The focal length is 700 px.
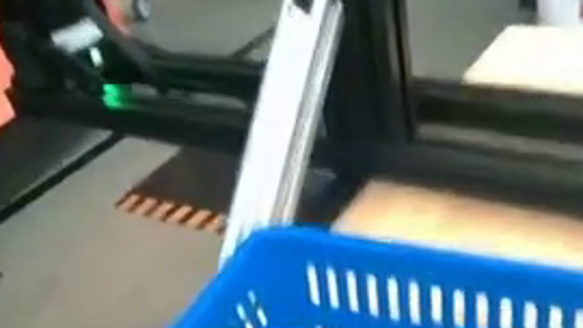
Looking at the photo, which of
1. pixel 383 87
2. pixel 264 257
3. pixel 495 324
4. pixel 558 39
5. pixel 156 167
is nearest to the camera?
pixel 495 324

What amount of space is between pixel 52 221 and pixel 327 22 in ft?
6.32

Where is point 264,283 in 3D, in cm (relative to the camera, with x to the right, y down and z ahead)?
(-0.9, 3.9, 22.4)

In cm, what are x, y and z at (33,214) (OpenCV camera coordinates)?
(-76.9, 15.6, 211.7)

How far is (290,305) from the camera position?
0.23 m

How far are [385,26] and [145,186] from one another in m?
1.90

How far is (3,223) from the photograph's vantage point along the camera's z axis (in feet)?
6.94

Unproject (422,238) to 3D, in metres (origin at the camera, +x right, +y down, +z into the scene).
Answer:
(0.057, 0.033, 0.302)

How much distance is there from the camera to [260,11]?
2.78m

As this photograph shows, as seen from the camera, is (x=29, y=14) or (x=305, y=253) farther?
(x=29, y=14)

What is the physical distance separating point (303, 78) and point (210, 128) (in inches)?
5.02

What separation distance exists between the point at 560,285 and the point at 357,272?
0.204 ft

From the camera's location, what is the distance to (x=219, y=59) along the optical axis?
46.0 centimetres

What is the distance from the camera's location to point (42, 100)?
481 mm

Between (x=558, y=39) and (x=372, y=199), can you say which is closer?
(x=372, y=199)

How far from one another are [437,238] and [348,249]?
3.72 inches

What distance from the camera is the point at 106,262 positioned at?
6.033 ft

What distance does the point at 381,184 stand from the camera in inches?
13.44

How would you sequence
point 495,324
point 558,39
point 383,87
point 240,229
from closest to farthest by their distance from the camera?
point 495,324
point 240,229
point 383,87
point 558,39

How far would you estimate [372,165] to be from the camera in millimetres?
339

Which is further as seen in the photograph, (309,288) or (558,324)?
(309,288)

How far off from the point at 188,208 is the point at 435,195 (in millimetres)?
1704

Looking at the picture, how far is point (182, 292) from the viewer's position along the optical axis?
1.67m
